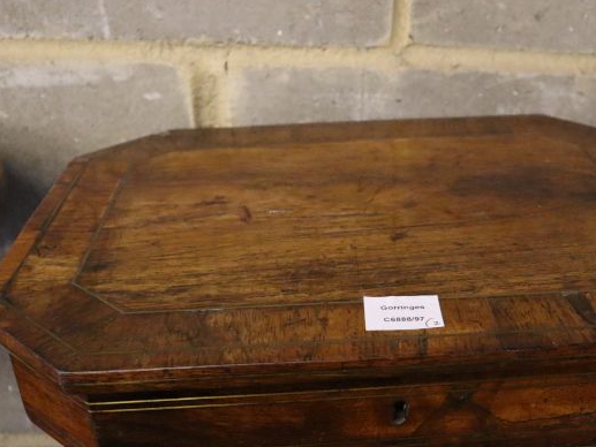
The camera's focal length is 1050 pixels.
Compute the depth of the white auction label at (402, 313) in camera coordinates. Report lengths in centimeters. 66.6 cm
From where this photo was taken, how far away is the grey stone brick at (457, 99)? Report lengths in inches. 38.8 in
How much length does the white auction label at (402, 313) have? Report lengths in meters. 0.048 m
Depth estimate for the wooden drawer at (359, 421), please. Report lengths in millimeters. 674 mm
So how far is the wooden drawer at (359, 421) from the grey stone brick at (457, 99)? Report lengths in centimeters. 41.5 cm
